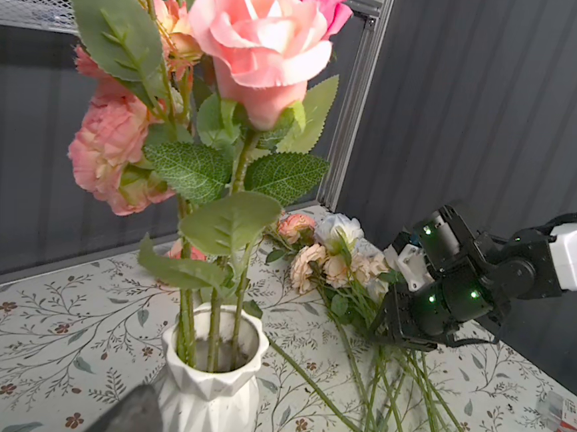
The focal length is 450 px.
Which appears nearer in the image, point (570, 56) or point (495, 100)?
point (570, 56)

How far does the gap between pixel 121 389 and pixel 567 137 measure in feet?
2.435

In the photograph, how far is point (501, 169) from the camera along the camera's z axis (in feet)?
2.616

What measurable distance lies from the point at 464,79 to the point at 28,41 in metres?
0.696

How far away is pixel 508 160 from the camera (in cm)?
78.2

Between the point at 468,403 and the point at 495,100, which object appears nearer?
the point at 468,403

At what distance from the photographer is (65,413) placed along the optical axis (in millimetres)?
566

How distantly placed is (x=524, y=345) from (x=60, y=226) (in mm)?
824

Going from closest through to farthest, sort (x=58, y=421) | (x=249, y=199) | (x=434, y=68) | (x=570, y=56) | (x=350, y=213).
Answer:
(x=249, y=199) < (x=58, y=421) < (x=570, y=56) < (x=434, y=68) < (x=350, y=213)

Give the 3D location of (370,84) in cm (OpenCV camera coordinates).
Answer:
(19.3, -28.5, 99.6)

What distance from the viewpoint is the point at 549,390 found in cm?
71.0

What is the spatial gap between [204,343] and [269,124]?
0.709 ft

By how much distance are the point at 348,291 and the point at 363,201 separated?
0.359 m

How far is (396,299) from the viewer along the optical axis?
56.8 cm

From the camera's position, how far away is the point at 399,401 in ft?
2.119

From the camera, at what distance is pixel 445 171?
890mm

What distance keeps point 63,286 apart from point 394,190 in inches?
24.86

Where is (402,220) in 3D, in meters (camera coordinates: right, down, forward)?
(0.264, 0.009, 0.999)

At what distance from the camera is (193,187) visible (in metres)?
0.228

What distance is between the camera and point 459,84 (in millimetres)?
829

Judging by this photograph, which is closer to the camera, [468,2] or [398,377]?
[398,377]

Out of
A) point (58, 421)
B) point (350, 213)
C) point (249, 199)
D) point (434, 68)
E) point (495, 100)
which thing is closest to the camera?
point (249, 199)

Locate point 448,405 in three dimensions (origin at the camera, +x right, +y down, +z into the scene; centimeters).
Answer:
(23.6, 25.6, 65.3)
